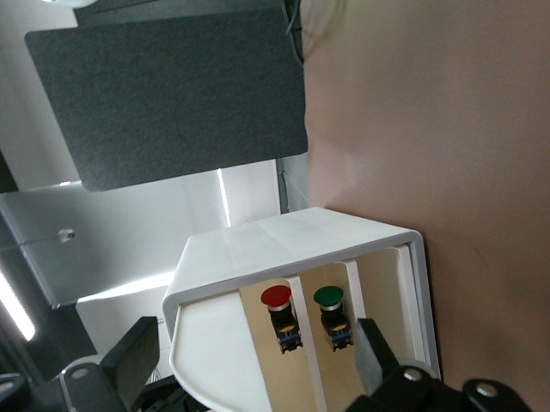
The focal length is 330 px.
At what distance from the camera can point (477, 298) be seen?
1.037 feet

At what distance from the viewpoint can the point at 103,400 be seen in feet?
0.28

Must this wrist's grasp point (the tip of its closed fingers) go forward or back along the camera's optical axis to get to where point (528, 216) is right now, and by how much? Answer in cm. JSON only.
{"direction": "forward", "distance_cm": 8.2}

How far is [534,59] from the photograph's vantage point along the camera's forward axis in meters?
0.22

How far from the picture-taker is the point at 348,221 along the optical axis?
496mm

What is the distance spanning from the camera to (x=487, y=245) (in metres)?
0.29

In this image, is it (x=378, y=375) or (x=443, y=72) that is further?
(x=443, y=72)

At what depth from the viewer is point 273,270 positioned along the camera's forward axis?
0.34 m

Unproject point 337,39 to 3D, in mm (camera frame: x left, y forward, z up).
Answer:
(-90, 497, 255)

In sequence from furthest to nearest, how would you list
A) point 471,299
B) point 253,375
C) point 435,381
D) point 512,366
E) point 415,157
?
point 415,157, point 471,299, point 512,366, point 253,375, point 435,381

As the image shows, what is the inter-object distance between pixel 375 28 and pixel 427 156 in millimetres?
170

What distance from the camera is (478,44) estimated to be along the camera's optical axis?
0.851 ft

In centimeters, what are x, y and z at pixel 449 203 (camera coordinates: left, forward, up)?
(-17.1, 33.0, 0.6)

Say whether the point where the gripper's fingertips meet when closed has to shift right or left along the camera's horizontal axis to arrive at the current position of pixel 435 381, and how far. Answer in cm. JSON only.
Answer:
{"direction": "right", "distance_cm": 5.9}

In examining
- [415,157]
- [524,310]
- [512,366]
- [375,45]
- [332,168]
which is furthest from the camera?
[332,168]

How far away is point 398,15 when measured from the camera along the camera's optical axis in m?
0.35

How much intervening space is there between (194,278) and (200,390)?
0.555 ft

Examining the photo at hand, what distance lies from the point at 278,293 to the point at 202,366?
18.5cm

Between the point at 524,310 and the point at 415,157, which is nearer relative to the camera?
the point at 524,310

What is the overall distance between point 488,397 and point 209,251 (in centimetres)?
42.4

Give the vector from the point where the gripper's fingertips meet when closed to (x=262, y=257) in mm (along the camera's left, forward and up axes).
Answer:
(7, 224, 6)

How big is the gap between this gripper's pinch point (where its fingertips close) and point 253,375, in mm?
62

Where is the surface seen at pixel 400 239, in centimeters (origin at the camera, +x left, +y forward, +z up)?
(-13.7, 37.1, -3.3)

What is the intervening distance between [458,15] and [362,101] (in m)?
0.19

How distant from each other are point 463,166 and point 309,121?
1.428 feet

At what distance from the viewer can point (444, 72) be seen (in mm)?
300

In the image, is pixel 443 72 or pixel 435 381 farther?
pixel 443 72
